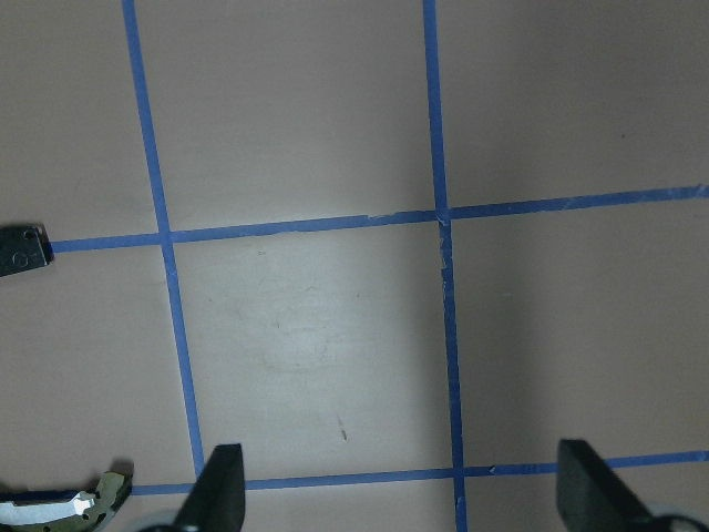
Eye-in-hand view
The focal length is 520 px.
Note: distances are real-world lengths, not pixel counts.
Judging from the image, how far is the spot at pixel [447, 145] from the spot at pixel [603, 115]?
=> 125 millimeters
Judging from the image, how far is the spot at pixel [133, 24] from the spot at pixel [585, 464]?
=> 435 millimeters
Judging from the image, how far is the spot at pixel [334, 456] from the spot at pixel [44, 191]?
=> 350 millimeters
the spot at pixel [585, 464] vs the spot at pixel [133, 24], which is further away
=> The spot at pixel [133, 24]
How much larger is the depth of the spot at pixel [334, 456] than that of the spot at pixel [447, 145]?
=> 75 millimeters
